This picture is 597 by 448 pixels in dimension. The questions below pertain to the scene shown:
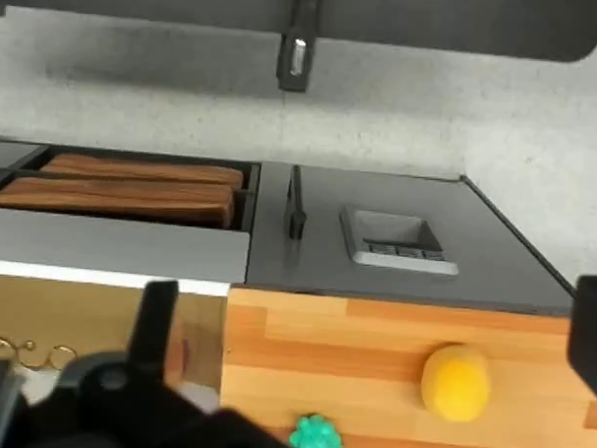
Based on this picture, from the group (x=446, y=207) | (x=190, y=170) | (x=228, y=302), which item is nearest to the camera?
(x=228, y=302)

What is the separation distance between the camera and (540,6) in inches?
18.59

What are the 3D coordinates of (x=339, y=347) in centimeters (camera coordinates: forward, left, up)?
(65.1, -3.6, -11.1)

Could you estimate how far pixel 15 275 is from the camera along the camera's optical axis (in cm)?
73.3

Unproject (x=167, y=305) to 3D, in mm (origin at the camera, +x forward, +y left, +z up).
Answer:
(142, 26, -16)

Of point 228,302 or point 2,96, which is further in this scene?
point 2,96

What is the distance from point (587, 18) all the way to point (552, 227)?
2.689ft

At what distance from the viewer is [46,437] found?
10.7 cm

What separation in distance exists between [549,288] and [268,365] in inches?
11.24

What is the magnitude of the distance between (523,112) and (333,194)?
0.37m

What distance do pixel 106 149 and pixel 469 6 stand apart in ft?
2.80

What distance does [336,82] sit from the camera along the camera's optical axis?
1166mm

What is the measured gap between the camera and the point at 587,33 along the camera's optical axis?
0.48 m

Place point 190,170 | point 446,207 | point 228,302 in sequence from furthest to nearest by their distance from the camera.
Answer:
point 190,170 → point 446,207 → point 228,302

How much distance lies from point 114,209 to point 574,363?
0.83 metres

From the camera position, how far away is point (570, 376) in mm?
657

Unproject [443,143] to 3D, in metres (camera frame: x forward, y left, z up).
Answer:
(1.199, -0.235, 0.132)

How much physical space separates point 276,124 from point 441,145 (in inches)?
10.68

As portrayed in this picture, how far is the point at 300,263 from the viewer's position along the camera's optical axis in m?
0.72

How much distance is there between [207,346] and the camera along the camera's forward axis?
2.287ft

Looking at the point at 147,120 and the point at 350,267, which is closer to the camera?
the point at 350,267

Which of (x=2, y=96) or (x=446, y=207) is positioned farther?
(x=2, y=96)

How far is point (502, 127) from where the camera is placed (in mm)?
1191
